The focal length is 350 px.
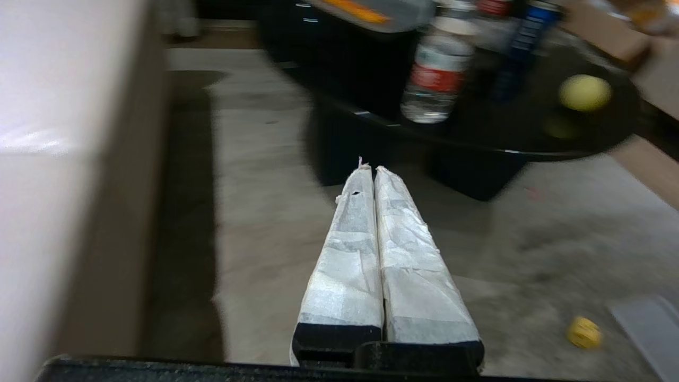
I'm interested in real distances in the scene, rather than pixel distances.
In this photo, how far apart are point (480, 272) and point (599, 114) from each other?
0.449m

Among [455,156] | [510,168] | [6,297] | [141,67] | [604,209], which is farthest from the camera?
[604,209]

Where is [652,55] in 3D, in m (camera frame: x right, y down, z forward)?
(1.438, -0.652, 1.557)

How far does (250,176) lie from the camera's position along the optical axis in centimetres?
101.4

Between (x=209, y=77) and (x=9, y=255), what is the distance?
3.840 feet

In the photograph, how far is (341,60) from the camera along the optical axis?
679 mm

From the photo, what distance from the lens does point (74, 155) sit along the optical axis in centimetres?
43.0

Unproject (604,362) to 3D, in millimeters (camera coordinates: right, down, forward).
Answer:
(601, 375, 766)

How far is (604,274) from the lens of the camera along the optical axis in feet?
3.086

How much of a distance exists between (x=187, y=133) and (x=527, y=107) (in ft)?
3.181

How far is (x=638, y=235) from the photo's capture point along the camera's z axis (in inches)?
42.15

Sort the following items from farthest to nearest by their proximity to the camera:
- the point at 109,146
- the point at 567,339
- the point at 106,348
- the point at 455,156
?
1. the point at 455,156
2. the point at 567,339
3. the point at 109,146
4. the point at 106,348

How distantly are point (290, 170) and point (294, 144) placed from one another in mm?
125

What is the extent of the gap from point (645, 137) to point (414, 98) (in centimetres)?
159.2

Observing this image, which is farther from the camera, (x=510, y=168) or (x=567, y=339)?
(x=510, y=168)

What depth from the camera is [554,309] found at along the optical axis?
33.17 inches

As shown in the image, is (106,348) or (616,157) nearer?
(106,348)

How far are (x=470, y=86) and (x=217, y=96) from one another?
944mm

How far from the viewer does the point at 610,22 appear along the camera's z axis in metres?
1.664

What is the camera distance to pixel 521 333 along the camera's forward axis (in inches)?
30.98

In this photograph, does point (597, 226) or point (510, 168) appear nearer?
point (510, 168)

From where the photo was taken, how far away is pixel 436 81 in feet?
1.620

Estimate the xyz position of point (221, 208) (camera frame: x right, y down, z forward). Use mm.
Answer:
(-318, 32, 920)
